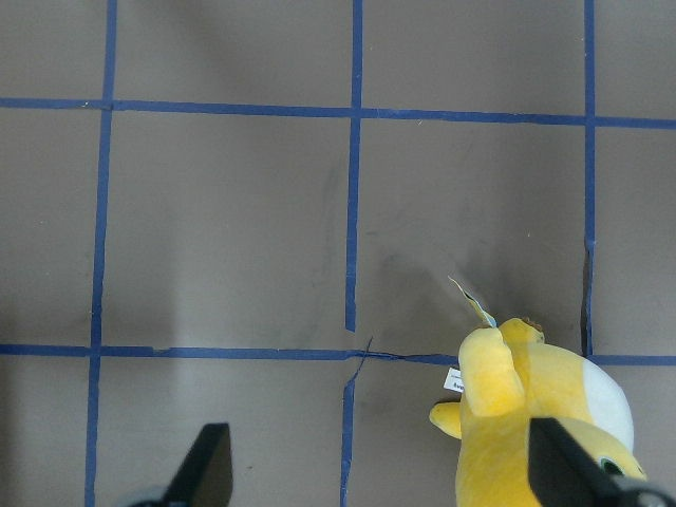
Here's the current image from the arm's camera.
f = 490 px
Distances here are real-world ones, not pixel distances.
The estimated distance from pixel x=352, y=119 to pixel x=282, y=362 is 24.5cm.
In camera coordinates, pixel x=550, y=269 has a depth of 48.0cm.
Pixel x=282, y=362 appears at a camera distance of 47.0cm.
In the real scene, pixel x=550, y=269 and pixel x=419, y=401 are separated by 18.1cm, point to point.
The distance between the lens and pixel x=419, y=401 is 47.2cm.
